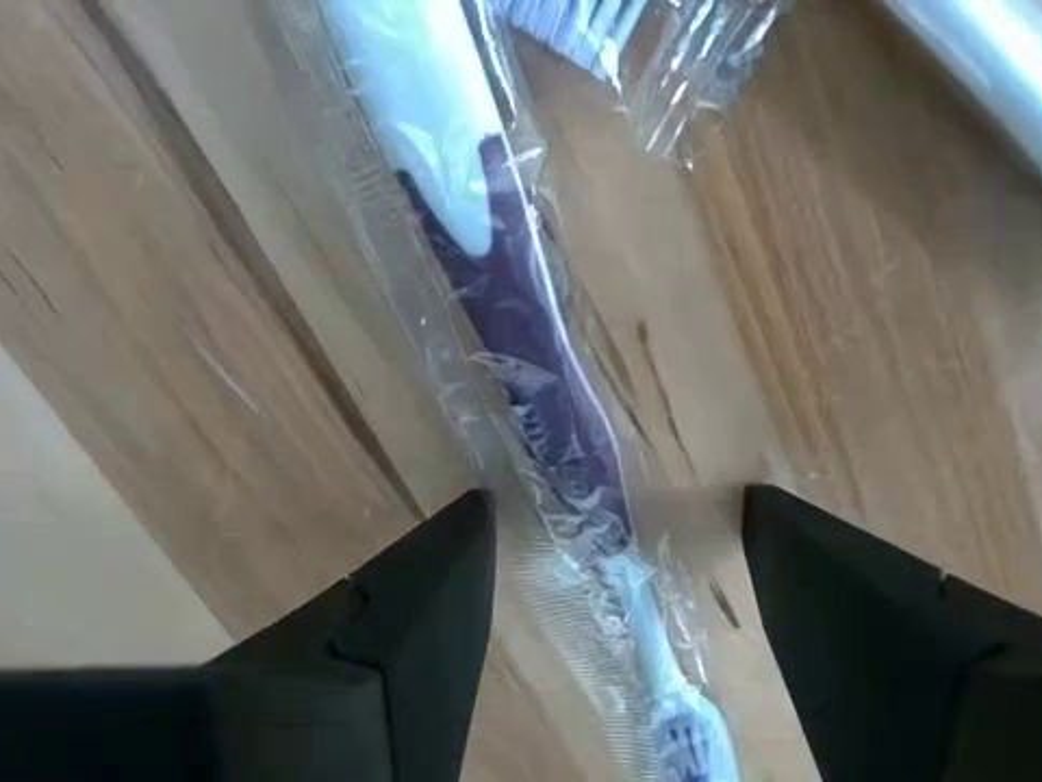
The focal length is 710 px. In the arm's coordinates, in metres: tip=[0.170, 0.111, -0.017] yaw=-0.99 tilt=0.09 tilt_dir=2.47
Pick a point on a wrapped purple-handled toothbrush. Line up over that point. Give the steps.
Wrapped purple-handled toothbrush: at (550, 435)
Going straight down, the gripper lands at: (638, 511)
Error right in the image: about -0.013 m
Error up in the image: about 0.015 m
Image right, in the arm's axes = (cos(yaw), sin(yaw)) = (cos(-0.99), sin(-0.99)) = (0.549, -0.836)
Image up, in the arm's axes = (-sin(yaw), cos(yaw)) = (0.836, 0.549)
Move = error right * image right + error up * image up = -0.013 * (0.549, -0.836) + 0.015 * (0.836, 0.549) = (0.005, 0.019) m
New position = tip + move = (0.170, 0.111) + (0.005, 0.019) = (0.175, 0.130) m
Distance to move = sqrt(0.005^2 + 0.019^2) = 0.01965 m
Already lined up (within 0.02 m)? 0.01965 < 0.02, so yes
